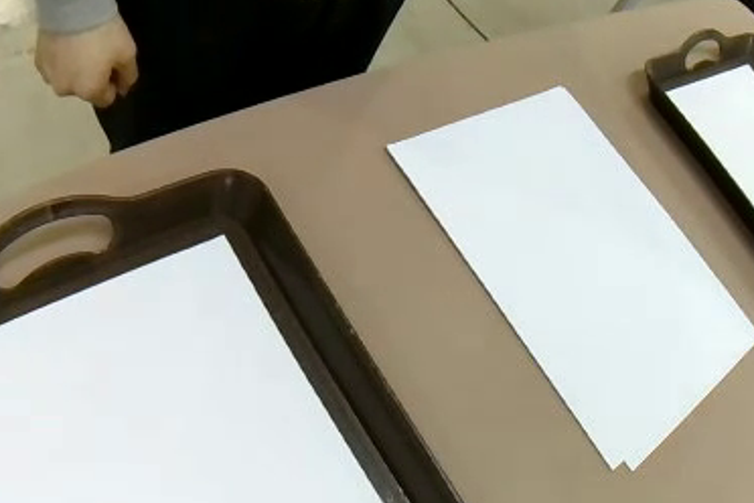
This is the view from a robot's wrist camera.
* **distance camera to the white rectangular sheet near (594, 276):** 22.7 inches
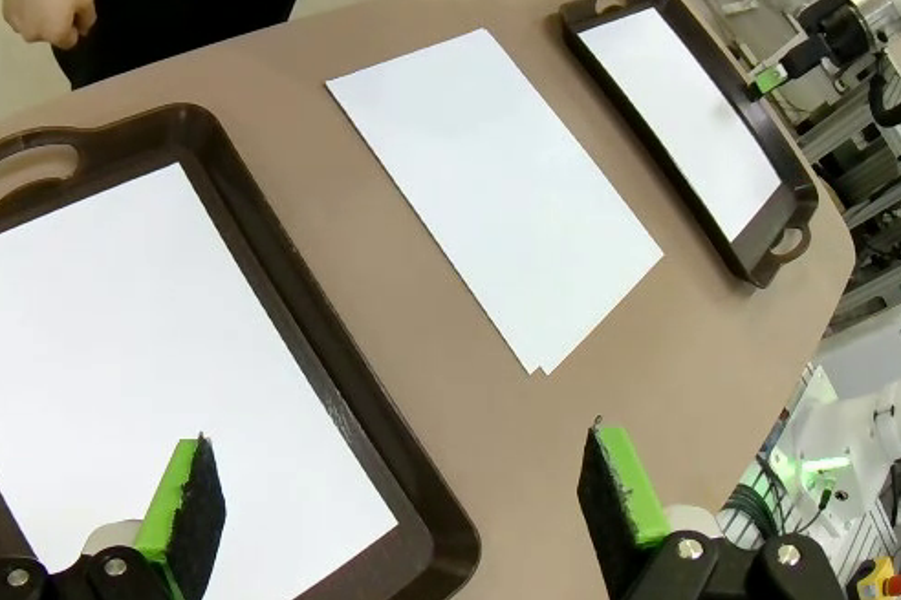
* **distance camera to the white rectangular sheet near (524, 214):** 22.6 inches
